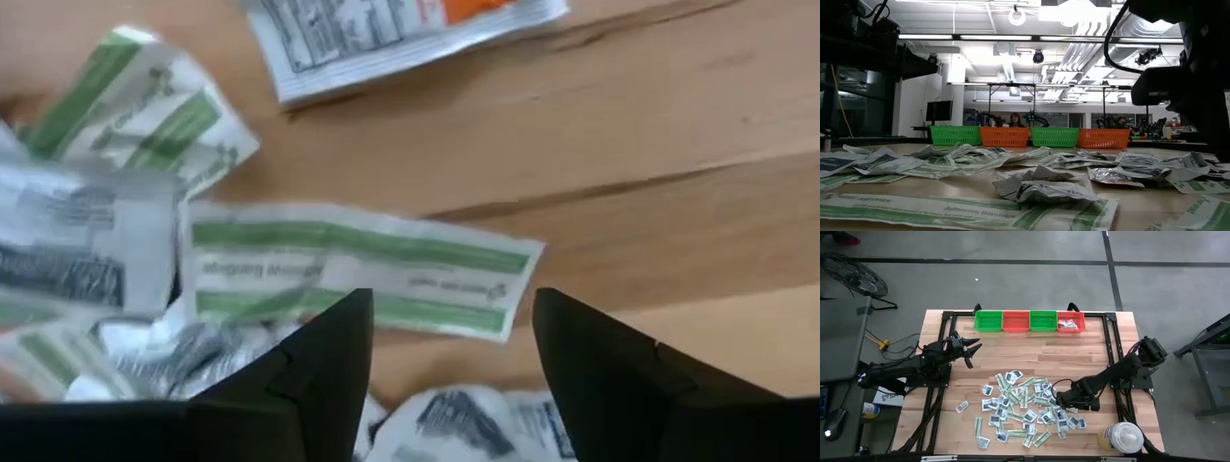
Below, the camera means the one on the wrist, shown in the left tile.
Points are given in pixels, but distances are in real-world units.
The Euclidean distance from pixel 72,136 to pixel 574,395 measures 11.5 centimetres.
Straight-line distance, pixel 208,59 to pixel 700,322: 14.6 centimetres.
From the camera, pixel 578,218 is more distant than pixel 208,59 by 2.0 centimetres.
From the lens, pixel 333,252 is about 11.1 centimetres away.
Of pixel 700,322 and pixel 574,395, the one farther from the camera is pixel 700,322.
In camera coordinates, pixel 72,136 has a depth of 9.2 centimetres.
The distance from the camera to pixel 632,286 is 12.0 centimetres.
